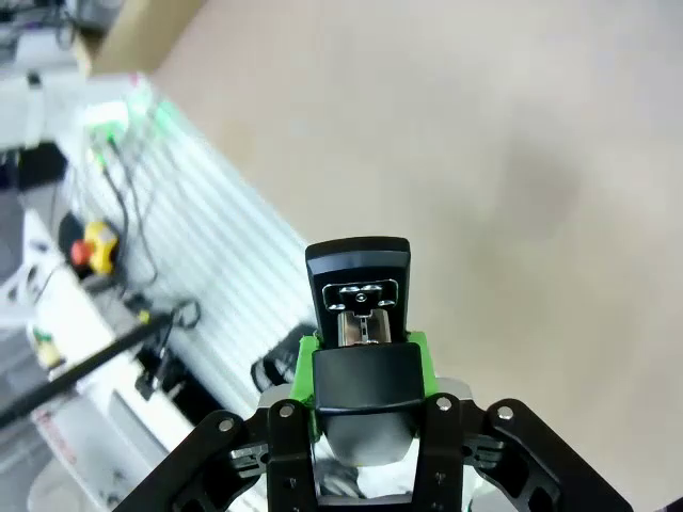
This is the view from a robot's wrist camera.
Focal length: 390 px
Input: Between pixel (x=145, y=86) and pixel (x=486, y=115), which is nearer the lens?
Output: pixel (x=486, y=115)
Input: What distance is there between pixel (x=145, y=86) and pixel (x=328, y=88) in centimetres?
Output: approximately 44.4 cm
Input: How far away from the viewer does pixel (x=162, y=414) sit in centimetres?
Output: approximately 65.6 cm
